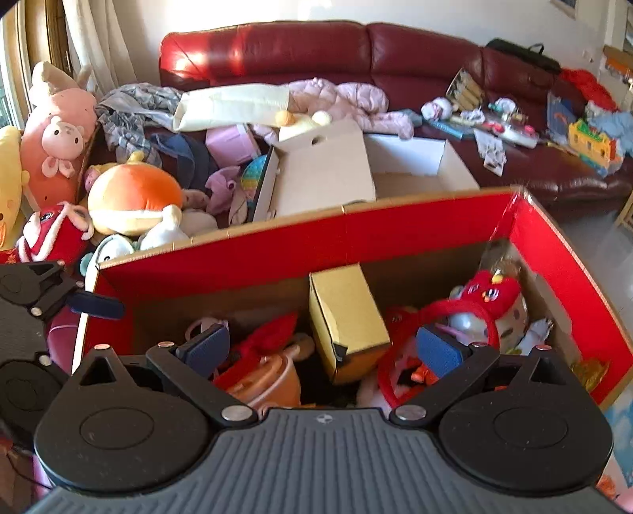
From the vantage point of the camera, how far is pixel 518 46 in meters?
1.204

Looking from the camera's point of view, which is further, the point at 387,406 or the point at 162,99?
the point at 162,99

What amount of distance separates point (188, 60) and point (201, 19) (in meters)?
0.327

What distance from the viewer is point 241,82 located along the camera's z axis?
3.347 feet

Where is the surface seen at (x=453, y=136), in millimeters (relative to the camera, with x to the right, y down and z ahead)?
(526, -496, 1056)

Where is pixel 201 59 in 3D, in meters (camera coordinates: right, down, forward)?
(-0.493, -0.803, 0.922)

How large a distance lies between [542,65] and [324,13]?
59.33 inches

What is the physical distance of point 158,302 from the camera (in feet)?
0.970

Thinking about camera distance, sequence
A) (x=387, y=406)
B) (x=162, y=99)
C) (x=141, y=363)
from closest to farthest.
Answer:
(x=141, y=363), (x=387, y=406), (x=162, y=99)

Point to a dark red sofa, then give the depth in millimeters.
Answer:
(316, 47), 1020 millimeters

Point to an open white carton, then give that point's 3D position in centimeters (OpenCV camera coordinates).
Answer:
(328, 174), at (0.9, -17.2, 59.4)

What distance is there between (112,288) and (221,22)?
1.395m

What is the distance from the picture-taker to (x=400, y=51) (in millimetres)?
1112

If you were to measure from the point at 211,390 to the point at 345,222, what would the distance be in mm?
237

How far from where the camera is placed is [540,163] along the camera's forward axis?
1081 mm

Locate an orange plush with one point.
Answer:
(135,197)

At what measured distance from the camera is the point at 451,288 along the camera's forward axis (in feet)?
1.276

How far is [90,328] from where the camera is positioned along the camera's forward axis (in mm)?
204

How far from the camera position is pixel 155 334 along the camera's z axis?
1.060 feet

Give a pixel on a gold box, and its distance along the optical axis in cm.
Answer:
(345,312), 28.2 cm

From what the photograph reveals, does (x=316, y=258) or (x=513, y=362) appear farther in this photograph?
(x=316, y=258)

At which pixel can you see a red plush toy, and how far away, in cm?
(486, 296), 26.8 cm
